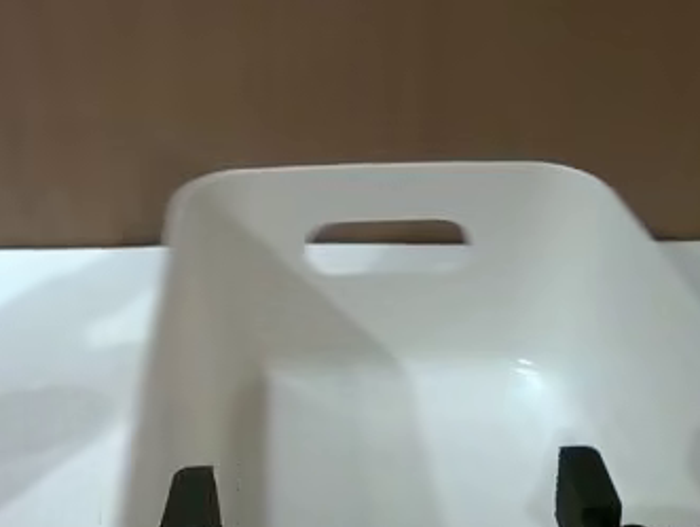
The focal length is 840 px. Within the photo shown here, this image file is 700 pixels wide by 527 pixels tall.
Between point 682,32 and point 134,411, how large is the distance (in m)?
0.381

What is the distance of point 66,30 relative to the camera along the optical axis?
463mm

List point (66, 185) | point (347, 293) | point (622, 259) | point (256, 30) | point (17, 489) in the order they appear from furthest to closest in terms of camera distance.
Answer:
point (66, 185)
point (256, 30)
point (347, 293)
point (17, 489)
point (622, 259)

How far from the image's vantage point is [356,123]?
499 millimetres

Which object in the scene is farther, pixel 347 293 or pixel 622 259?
pixel 347 293

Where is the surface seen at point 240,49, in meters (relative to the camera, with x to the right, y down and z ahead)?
(-0.063, -0.122, 0.471)

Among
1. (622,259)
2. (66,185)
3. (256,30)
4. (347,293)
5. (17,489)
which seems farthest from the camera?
(66,185)

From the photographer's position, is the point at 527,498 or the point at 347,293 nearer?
the point at 527,498

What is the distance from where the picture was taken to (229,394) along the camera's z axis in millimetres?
410

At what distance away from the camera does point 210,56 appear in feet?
1.551

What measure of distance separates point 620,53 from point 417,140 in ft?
0.424

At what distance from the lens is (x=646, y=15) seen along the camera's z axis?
464 millimetres

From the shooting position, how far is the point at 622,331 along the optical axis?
353mm

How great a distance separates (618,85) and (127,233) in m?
0.318

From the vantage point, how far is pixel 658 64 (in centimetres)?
48.0

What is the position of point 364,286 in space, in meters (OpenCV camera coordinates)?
(0.008, 0.011, 0.413)

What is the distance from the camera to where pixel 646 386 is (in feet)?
1.089

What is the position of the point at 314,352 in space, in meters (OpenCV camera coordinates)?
(-0.018, 0.045, 0.431)

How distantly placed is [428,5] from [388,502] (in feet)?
0.873

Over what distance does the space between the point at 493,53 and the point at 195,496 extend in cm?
37.7

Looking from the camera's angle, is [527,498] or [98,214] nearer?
[527,498]

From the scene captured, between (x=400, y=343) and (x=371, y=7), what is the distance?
7.36 inches

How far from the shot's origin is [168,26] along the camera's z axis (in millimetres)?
463
